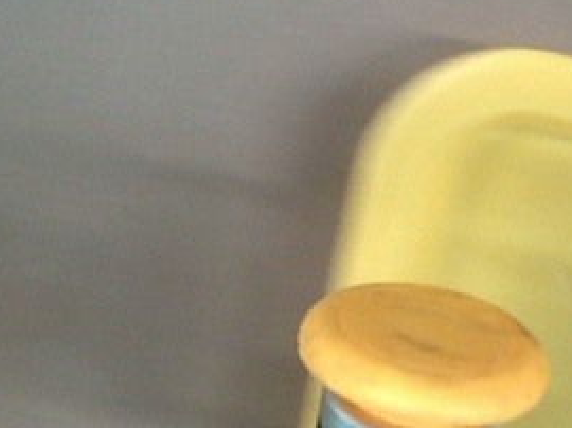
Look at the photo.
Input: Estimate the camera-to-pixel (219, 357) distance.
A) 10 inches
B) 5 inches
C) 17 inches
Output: A
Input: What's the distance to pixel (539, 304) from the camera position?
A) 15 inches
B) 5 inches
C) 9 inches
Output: C
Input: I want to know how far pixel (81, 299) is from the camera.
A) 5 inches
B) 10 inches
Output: B
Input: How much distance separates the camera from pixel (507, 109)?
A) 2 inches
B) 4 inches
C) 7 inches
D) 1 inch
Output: C
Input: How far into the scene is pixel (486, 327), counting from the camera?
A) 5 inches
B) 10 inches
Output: A
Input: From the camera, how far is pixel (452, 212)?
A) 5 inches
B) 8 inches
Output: B
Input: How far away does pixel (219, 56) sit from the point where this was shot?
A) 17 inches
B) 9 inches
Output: B
